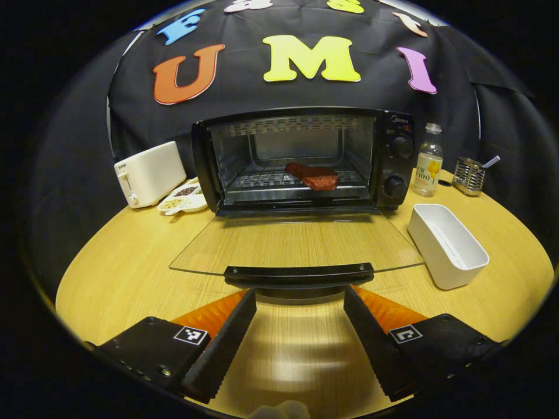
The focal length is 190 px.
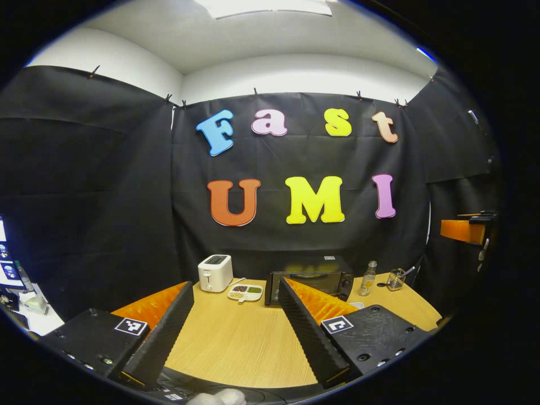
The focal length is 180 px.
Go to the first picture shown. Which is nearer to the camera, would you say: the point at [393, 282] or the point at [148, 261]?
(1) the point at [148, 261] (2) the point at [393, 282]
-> (2) the point at [393, 282]
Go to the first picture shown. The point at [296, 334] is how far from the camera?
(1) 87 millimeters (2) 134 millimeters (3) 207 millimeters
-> (2) 134 millimeters
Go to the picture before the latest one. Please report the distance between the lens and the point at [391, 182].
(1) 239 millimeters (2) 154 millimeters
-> (1) 239 millimeters
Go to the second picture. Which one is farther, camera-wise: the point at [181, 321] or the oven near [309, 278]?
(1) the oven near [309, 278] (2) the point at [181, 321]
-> (1) the oven near [309, 278]
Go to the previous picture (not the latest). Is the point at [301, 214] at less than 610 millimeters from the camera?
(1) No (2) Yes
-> (2) Yes
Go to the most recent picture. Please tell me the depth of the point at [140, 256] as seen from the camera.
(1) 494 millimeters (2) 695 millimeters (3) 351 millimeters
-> (2) 695 millimeters
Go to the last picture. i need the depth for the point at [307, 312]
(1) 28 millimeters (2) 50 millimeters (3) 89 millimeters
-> (3) 89 millimeters
